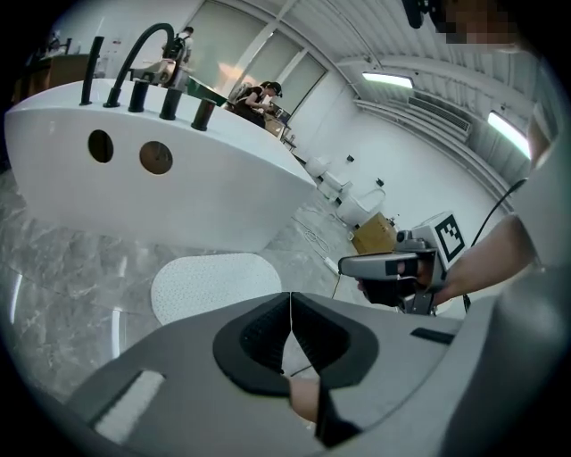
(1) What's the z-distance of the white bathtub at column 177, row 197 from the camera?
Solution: 15.6 inches
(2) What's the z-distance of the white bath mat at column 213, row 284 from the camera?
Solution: 22.9 inches
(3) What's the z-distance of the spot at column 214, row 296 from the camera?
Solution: 21.5 inches
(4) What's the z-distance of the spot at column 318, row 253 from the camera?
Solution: 52.0 inches
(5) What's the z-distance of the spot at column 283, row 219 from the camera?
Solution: 27.0 inches
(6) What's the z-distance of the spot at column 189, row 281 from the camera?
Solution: 20.4 inches
